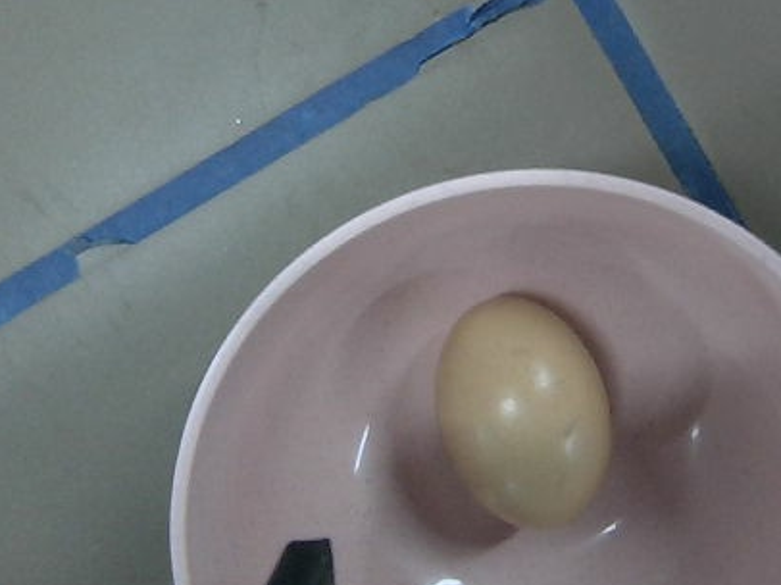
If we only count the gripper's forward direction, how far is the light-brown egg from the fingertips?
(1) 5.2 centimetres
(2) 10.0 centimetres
(1)
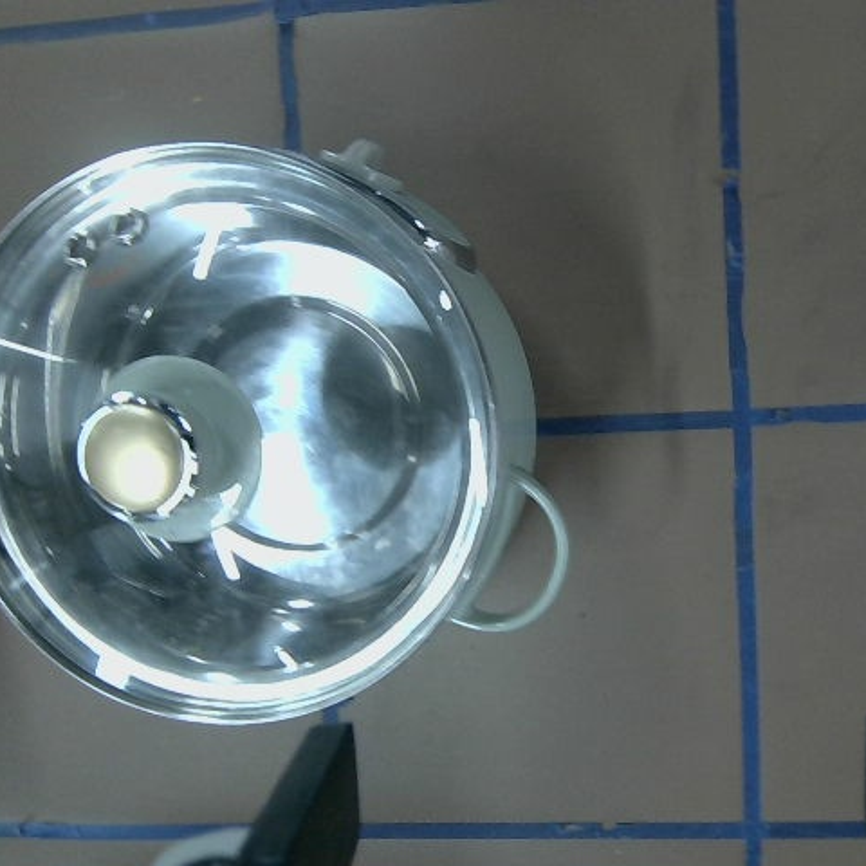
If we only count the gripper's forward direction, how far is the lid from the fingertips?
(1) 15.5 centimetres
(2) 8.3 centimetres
(1)
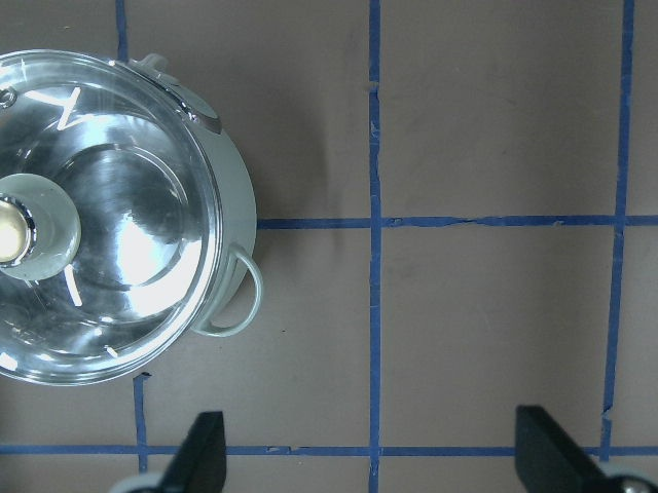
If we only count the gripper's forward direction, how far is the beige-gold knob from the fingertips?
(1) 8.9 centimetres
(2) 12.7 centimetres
(2)
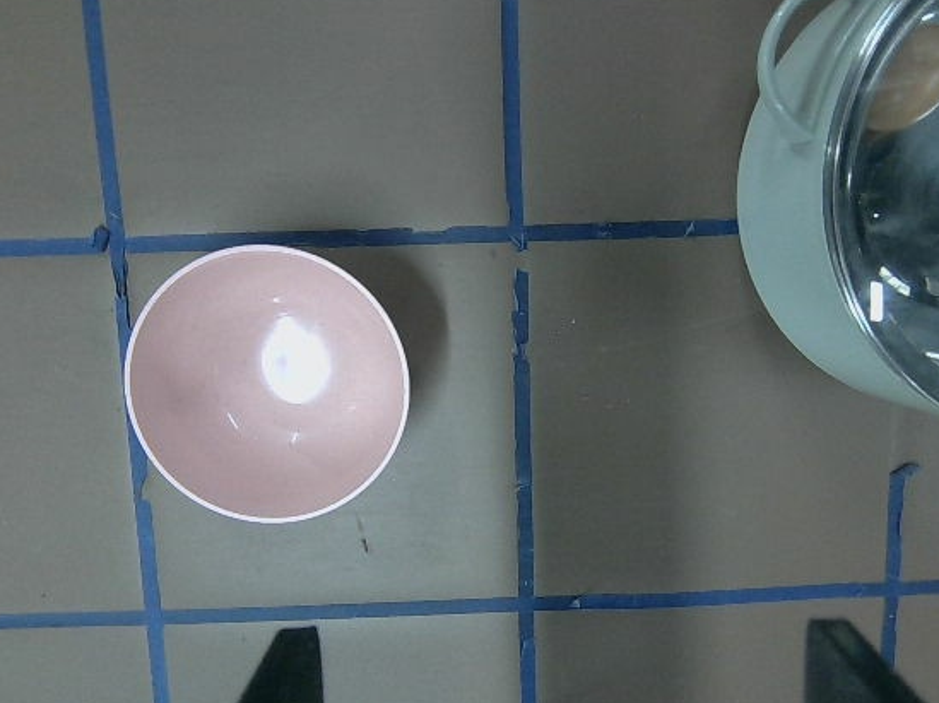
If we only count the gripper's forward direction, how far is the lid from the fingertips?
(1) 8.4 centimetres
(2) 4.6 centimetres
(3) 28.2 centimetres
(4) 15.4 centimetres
(3)
